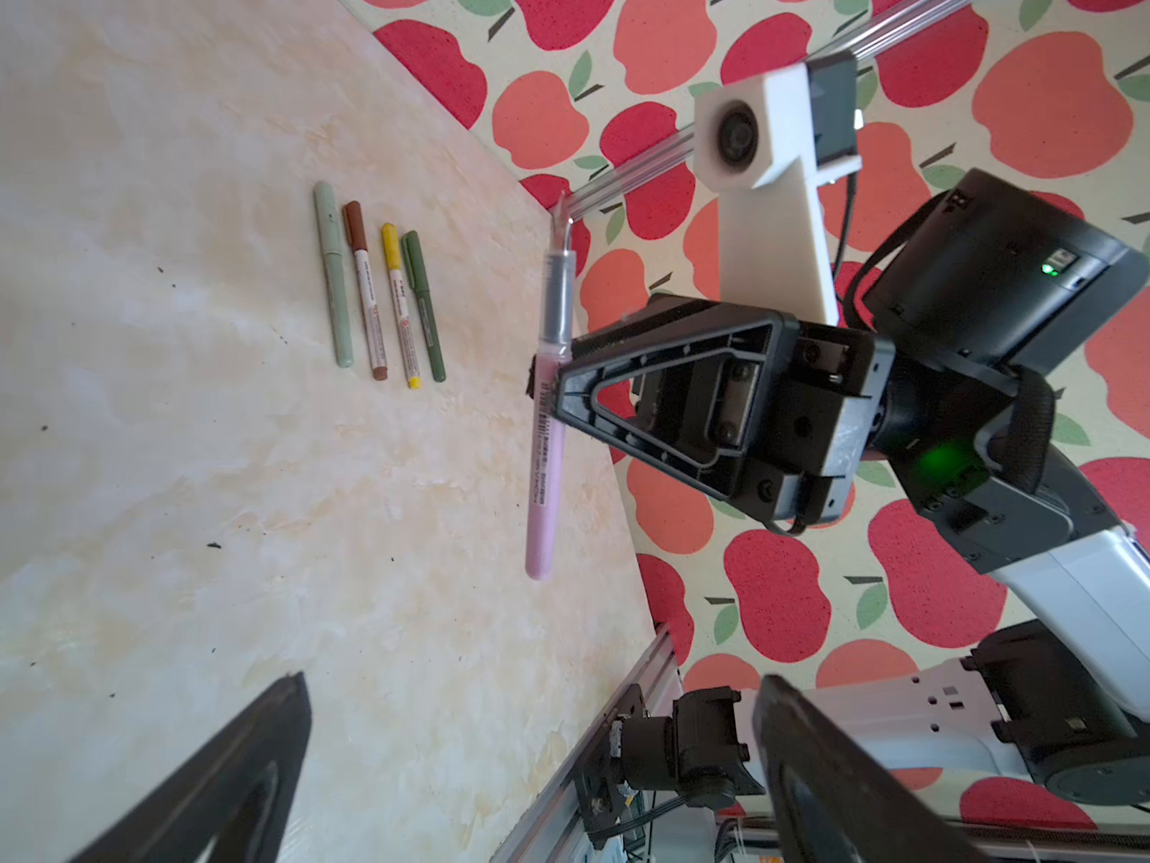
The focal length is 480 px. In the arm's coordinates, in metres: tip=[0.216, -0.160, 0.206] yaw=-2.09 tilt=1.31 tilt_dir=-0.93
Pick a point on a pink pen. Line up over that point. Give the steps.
Pink pen: at (557, 282)
Going straight down, the gripper lands at: (83, 749)
Offset right in the image: about -0.003 m
Offset up in the image: about 0.106 m
Image right, in the arm's axes = (cos(yaw), sin(yaw)) = (cos(-2.09), sin(-2.09)) = (-0.496, -0.868)
Image up, in the arm's axes = (-sin(yaw), cos(yaw)) = (0.868, -0.496)
Move = offset right * image right + offset up * image up = -0.003 * (-0.496, -0.868) + 0.106 * (0.868, -0.496) = (0.093, -0.050) m
Target = tip + move = (0.216, -0.160) + (0.093, -0.050) = (0.309, -0.210) m
Length of the move = sqrt(0.093^2 + (-0.050)^2) = 0.106 m
Lined up to begin with (within 0.02 m)? 0.106 >= 0.02, so no
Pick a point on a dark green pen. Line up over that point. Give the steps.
Dark green pen: at (418, 277)
Going straight down, the gripper lands at: (83, 749)
Offset right in the image: about 0.098 m
Offset up in the image: about 0.348 m
Image right, in the arm's axes = (cos(yaw), sin(yaw)) = (cos(-2.09), sin(-2.09)) = (-0.496, -0.868)
Image up, in the arm's axes = (-sin(yaw), cos(yaw)) = (0.868, -0.496)
Move = offset right * image right + offset up * image up = 0.098 * (-0.496, -0.868) + 0.348 * (0.868, -0.496) = (0.253, -0.258) m
Target = tip + move = (0.216, -0.160) + (0.253, -0.258) = (0.469, -0.418) m
Length of the move = sqrt(0.253^2 + (-0.258)^2) = 0.361 m
Lined up to begin with (within 0.02 m)? 0.361 >= 0.02, so no
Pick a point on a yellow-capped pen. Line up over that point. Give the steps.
Yellow-capped pen: at (389, 229)
Going straight down, the gripper lands at: (83, 749)
Offset right in the image: about 0.058 m
Offset up in the image: about 0.365 m
Image right, in the arm's axes = (cos(yaw), sin(yaw)) = (cos(-2.09), sin(-2.09)) = (-0.496, -0.868)
Image up, in the arm's axes = (-sin(yaw), cos(yaw)) = (0.868, -0.496)
Move = offset right * image right + offset up * image up = 0.058 * (-0.496, -0.868) + 0.365 * (0.868, -0.496) = (0.288, -0.231) m
Target = tip + move = (0.216, -0.160) + (0.288, -0.231) = (0.504, -0.391) m
Length of the move = sqrt(0.288^2 + (-0.231)^2) = 0.369 m
Lined up to begin with (within 0.02 m)? 0.369 >= 0.02, so no
